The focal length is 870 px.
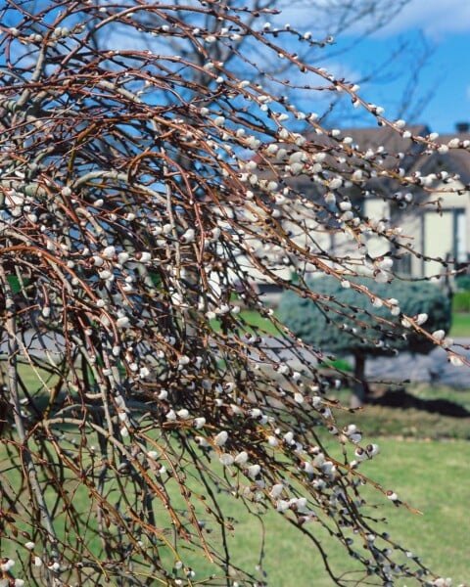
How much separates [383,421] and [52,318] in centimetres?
801

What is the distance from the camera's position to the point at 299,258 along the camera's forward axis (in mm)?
2570

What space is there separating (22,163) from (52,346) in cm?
1277

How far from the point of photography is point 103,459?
2250mm

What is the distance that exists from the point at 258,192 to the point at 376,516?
4712 millimetres

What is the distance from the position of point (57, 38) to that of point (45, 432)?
124cm

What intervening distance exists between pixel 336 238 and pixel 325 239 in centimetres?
467

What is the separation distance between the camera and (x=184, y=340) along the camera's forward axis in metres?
2.46

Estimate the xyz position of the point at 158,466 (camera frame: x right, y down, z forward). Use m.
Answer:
(-0.18, 0.42, 2.08)

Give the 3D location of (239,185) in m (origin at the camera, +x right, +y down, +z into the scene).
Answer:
(0.01, -0.30, 2.44)

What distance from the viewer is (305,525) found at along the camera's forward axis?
6.43 m

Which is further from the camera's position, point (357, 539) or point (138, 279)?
point (357, 539)

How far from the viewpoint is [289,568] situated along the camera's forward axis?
567 centimetres

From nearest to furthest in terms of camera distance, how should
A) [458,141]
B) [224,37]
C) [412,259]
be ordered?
[458,141] < [224,37] < [412,259]

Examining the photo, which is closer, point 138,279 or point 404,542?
point 138,279

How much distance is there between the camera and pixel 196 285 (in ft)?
9.35

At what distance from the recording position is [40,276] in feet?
8.14

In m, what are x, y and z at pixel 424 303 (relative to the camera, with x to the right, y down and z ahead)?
(2.31, 0.13, 10.57)

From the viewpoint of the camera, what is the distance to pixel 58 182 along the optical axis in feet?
9.40

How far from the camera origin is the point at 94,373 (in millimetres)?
2408

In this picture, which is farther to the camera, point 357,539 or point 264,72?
point 357,539

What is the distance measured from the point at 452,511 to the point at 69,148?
5.21 metres

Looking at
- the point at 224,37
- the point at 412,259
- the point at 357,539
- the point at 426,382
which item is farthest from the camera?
the point at 412,259
